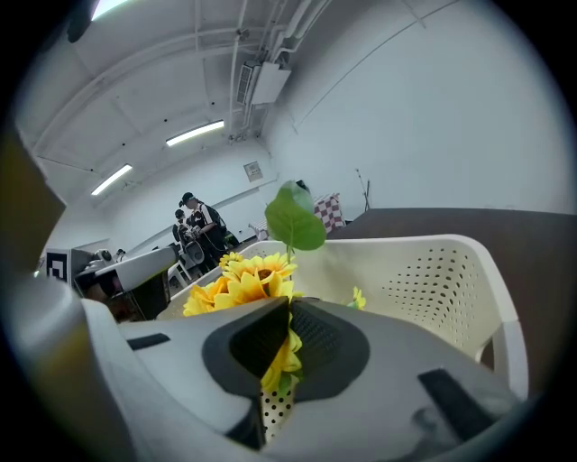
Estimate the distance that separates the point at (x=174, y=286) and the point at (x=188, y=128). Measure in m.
Estimated: 3.67 m.

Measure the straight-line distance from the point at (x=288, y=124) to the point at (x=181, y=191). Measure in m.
Roughly 3.34 m in a straight line.

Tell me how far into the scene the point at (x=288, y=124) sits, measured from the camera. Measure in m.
I'd say 2.40 m.

